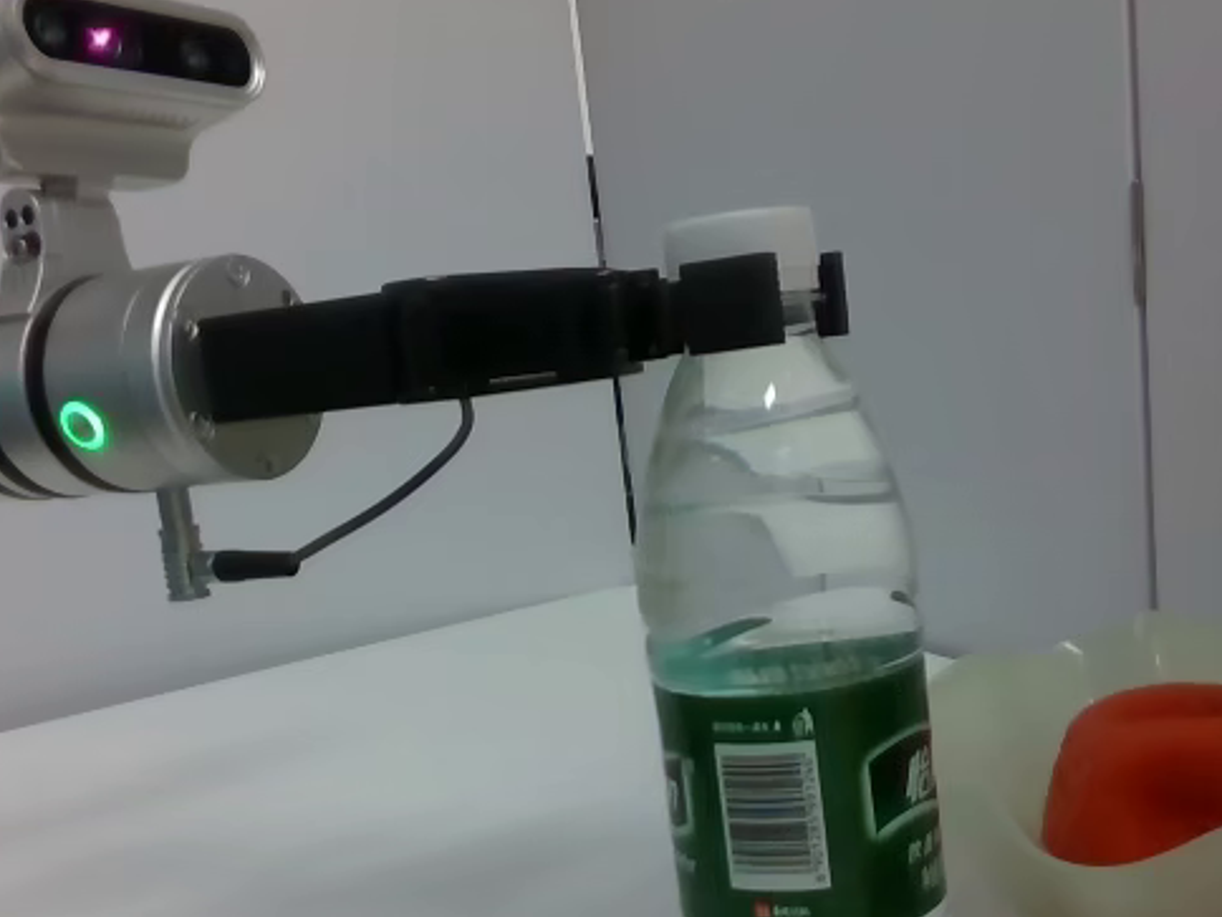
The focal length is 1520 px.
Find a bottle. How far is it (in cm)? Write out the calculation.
Location: (773, 546)
Endpoints: (651, 652), (916, 620)
Size in pixels = sqrt((916 - 651)^2 + (652 - 620)^2) = 267 px
Actual size ≈ 5.7 cm
Depth = focal length * actual size / size in pixels = 1520 * 5.7 / 267 = 32.4 cm
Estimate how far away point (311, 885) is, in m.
0.55
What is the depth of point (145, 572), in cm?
84.8
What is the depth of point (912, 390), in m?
0.73
